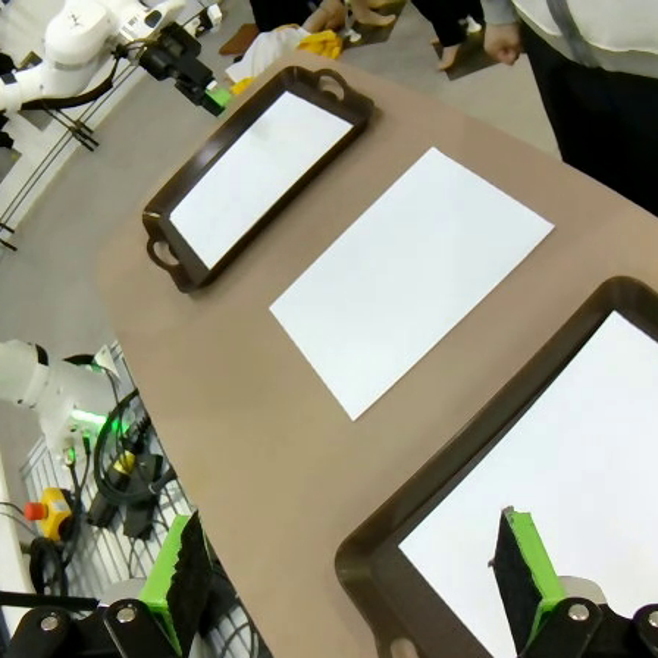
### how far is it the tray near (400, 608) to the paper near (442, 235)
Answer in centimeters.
approximately 39.7 centimeters

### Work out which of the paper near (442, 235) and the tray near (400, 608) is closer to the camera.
the tray

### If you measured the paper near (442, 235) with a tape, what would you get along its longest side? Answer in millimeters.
approximately 294 millimeters

